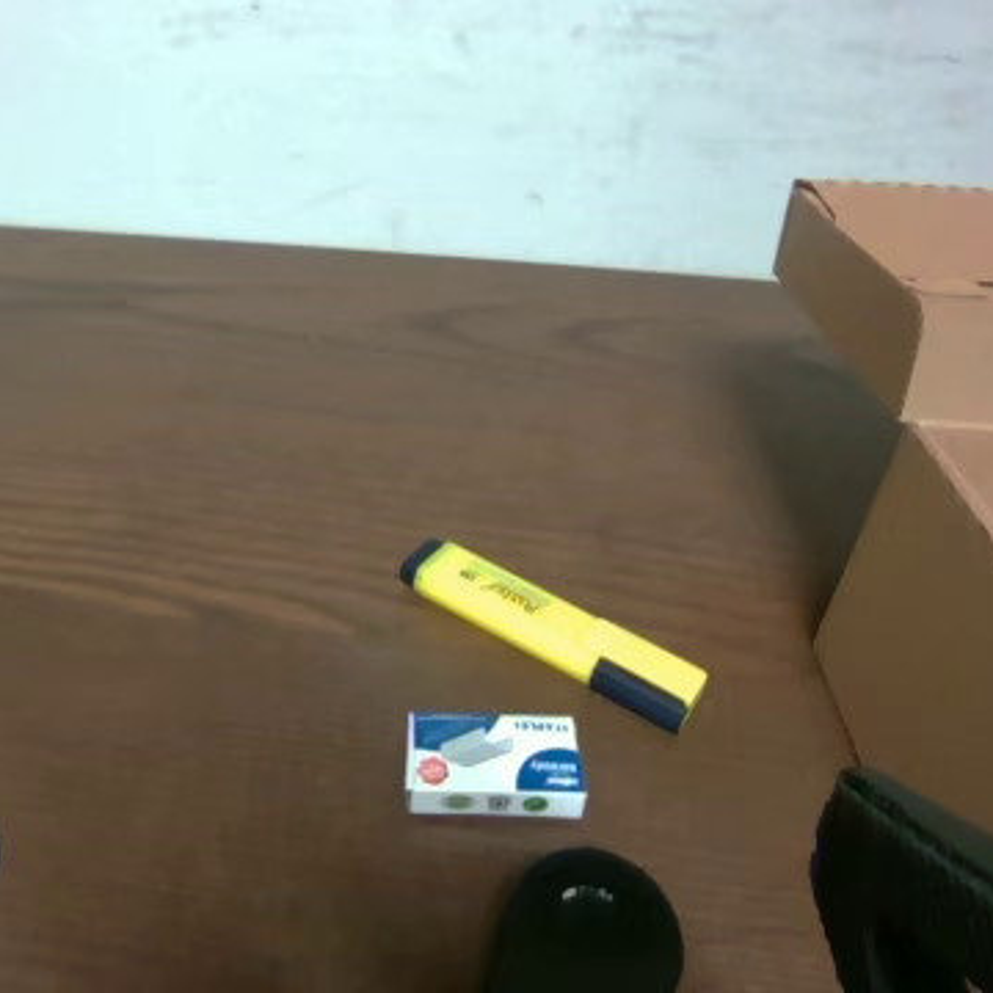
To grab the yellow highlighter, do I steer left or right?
right
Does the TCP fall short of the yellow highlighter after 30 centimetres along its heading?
nope
